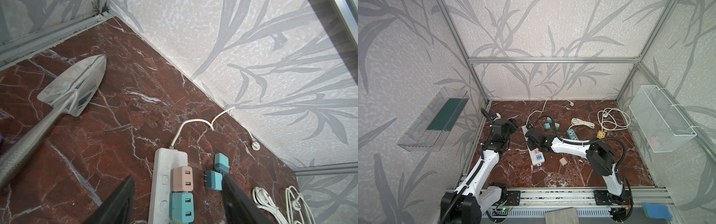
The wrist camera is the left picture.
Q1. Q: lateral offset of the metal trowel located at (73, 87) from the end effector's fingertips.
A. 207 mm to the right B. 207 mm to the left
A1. B

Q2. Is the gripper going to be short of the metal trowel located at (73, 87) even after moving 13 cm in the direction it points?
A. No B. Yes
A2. B

